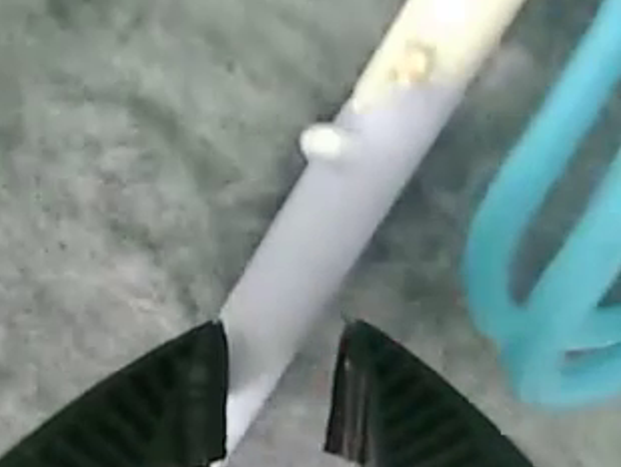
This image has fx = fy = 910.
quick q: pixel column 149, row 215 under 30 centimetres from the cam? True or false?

true

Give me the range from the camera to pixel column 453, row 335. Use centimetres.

Around 14 centimetres.

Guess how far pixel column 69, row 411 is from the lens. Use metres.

Estimated at 0.11 metres.

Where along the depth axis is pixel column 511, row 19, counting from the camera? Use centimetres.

I'd say 12 centimetres.

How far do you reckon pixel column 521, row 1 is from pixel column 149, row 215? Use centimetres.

Approximately 6 centimetres.

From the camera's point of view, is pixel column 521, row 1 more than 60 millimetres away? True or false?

true

